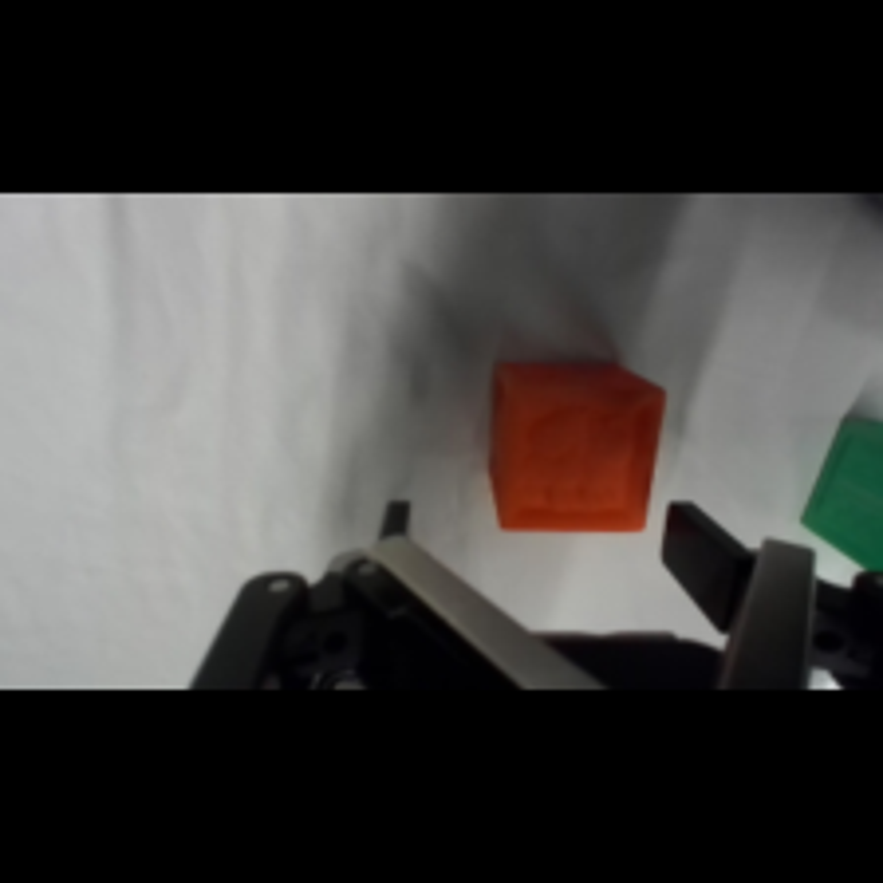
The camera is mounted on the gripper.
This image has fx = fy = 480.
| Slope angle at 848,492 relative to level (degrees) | 84 degrees |
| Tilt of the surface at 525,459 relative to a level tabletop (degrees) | 3 degrees |
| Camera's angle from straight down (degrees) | 18 degrees |
